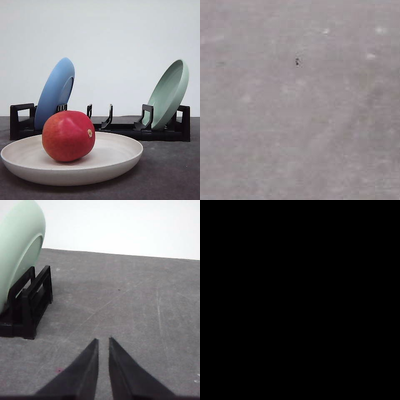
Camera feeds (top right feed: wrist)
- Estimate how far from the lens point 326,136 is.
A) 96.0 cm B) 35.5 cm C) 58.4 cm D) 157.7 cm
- B)
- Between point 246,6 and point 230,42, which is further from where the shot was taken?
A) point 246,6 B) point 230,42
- A)
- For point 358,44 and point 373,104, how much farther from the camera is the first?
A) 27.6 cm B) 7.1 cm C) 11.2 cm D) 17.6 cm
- C)
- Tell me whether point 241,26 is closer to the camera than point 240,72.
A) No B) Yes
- A)
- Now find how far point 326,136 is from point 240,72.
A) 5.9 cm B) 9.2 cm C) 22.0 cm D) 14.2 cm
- D)
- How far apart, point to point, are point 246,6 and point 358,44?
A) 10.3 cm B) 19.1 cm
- B)
